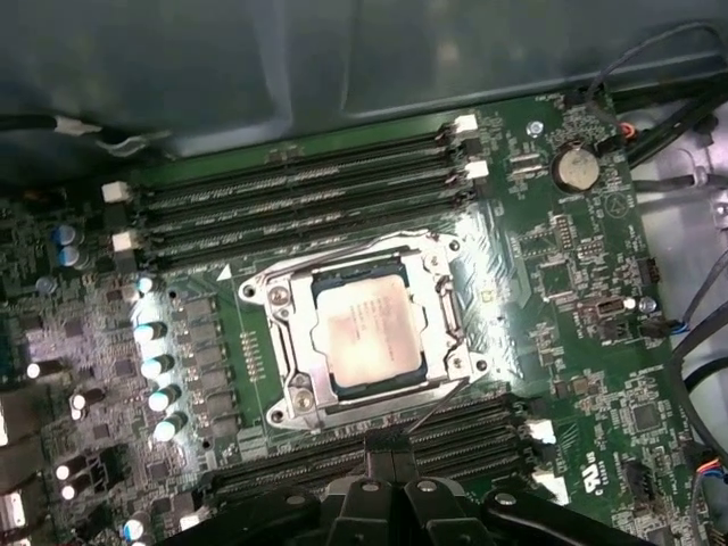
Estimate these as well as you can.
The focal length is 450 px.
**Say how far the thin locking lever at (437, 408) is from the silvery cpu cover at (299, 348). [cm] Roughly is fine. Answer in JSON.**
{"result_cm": 7}

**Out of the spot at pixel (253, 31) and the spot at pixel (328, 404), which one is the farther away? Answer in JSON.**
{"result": "spot at pixel (328, 404)"}

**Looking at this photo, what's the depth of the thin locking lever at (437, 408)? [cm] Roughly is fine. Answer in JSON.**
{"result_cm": 20}

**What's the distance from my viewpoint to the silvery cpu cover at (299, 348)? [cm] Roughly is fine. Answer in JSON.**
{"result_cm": 19}

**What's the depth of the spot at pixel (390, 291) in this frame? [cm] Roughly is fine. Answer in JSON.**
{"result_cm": 20}

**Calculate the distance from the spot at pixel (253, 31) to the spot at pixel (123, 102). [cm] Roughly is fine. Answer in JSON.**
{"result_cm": 5}

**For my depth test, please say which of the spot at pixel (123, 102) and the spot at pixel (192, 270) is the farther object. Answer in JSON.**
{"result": "spot at pixel (192, 270)"}

